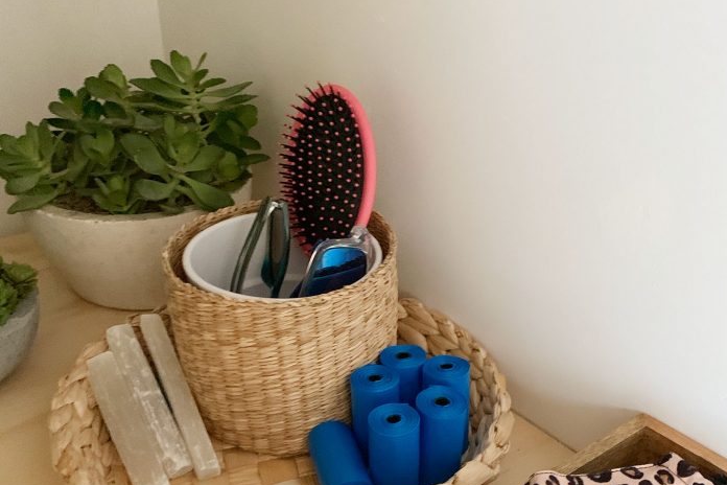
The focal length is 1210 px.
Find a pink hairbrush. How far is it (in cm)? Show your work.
Pixel: (327, 165)
Endpoints: (310, 253), (331, 84)
Size in the image = √((331 - 310)² + (253 - 84)²) = 170 px
Actual size ≈ 12.1 cm
Depth = focal length · actual size / size in the image = 1210 · 12.1 / 170 = 86.1 cm
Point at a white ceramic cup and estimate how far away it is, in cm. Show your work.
Pixel: (225, 254)
Endpoints: (182, 256), (374, 267)
Size in the image = √((374 - 182)² + (267 - 256)²) = 192 px
Actual size ≈ 14.2 cm
Depth = focal length · actual size / size in the image = 1210 · 14.2 / 192 = 89.5 cm
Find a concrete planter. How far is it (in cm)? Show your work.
Pixel: (112, 252)
Endpoints: (41, 248), (247, 199)
Size in the image = √((247 - 41)² + (248 - 199)²) = 212 px
Actual size ≈ 16.6 cm
Depth = focal length · actual size / size in the image = 1210 · 16.6 / 212 = 94.7 cm
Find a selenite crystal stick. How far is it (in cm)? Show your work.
Pixel: (180, 395)
Endpoints: (147, 315), (212, 477)
Size in the image = √((212 - 147)² + (477 - 315)²) = 175 px
Actual size ≈ 12.6 cm
Depth = focal length · actual size / size in the image = 1210 · 12.6 / 175 = 87.1 cm
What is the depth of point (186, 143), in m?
0.923
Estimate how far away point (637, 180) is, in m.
0.755
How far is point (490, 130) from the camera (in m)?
0.828
